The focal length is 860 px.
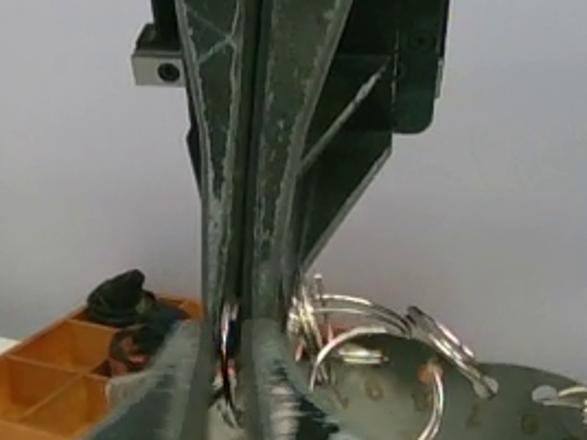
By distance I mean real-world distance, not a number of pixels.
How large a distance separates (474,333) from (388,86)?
0.599 metres

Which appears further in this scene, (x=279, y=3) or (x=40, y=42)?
(x=40, y=42)

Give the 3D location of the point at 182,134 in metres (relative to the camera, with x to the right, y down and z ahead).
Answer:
(-0.106, -0.081, 0.807)

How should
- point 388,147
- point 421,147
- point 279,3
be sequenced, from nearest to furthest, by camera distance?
point 279,3 → point 388,147 → point 421,147

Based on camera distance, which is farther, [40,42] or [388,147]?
[40,42]

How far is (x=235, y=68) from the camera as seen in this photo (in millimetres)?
160

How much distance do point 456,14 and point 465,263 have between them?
8.33 inches

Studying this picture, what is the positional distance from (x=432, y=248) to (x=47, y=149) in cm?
40.0

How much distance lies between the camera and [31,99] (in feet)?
2.796

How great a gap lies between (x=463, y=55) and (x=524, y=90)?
5.6 centimetres

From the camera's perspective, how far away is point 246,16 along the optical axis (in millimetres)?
161

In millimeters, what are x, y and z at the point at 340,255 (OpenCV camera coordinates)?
(42, 32, 788)

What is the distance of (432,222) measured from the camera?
752 mm

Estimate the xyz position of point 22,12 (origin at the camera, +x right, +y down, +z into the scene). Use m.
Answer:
(-0.267, -0.205, 0.827)

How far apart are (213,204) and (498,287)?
2.045 ft

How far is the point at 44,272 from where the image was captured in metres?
0.907

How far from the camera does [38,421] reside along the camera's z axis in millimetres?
660

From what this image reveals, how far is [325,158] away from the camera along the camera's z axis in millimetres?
201

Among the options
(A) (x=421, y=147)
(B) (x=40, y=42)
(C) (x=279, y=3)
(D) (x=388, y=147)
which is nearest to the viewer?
(C) (x=279, y=3)

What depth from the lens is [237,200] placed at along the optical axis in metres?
0.159

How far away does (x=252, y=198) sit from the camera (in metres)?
0.158

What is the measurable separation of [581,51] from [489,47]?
2.74 inches
